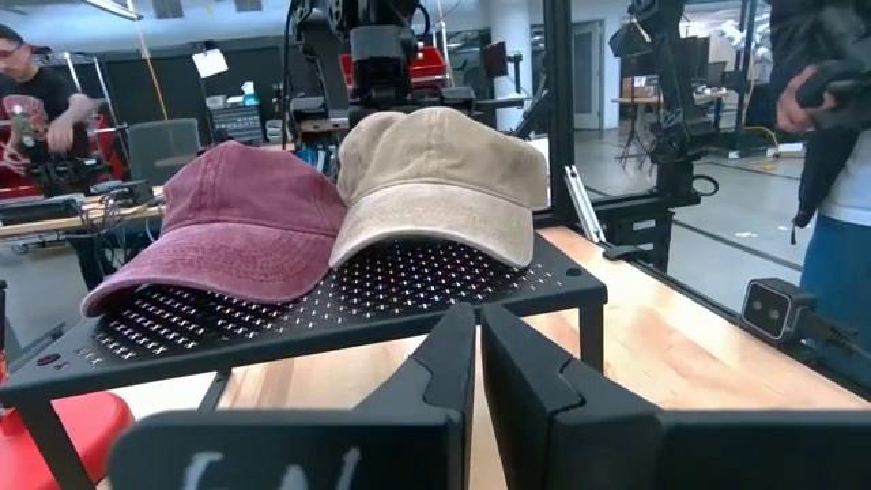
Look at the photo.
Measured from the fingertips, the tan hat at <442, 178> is 0.195 m away.
